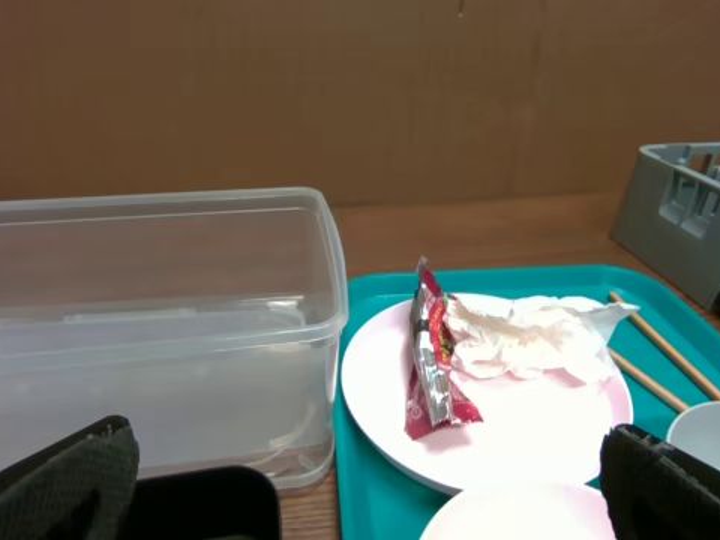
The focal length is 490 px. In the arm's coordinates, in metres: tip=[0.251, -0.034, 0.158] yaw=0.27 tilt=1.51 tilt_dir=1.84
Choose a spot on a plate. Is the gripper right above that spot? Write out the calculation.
Plate: at (521, 428)
Spot straight below the gripper: below the image
Error right in the image ≈ 0.099 m
Error up in the image ≈ 0.154 m
Image right, in the arm's axes = (cos(yaw), sin(yaw)) = (cos(0.27), sin(0.27)) = (0.964, 0.267)
Image up, in the arm's axes = (-sin(yaw), cos(yaw)) = (-0.267, 0.964)
Move = error right * image right + error up * image up = 0.099 * (0.964, 0.267) + 0.154 * (-0.267, 0.964) = (0.054, 0.175) m
Target = tip + move = (0.251, -0.034) + (0.054, 0.175) = (0.305, 0.141) m
Length of the move = sqrt(0.054^2 + 0.175^2) = 0.183 m
Lined up (within 0.02 m)? 0.183 >= 0.02, so no
